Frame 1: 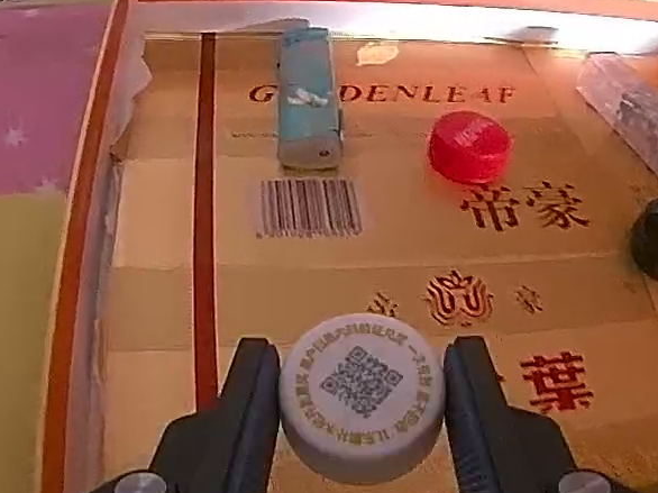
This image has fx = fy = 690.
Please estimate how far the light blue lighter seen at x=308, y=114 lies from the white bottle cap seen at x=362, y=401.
14.5 centimetres.

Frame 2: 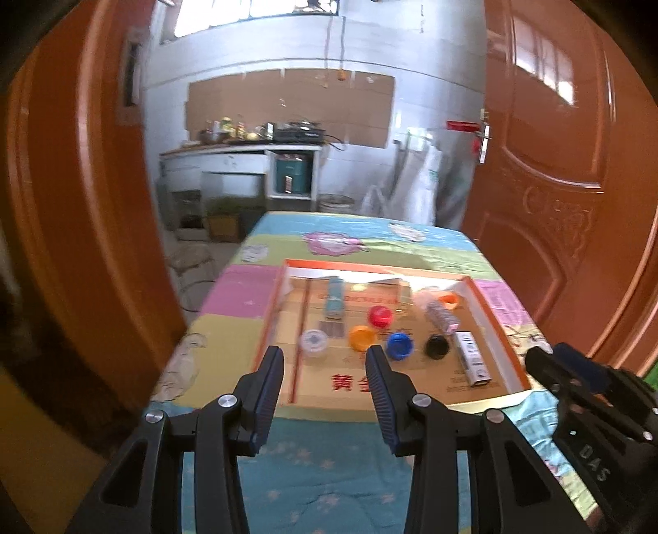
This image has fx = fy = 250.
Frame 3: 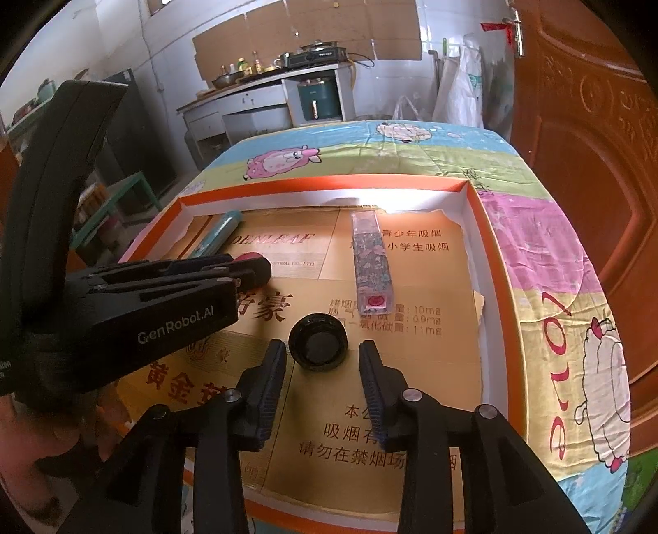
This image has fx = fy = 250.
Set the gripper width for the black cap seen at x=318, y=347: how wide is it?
3.1 centimetres.

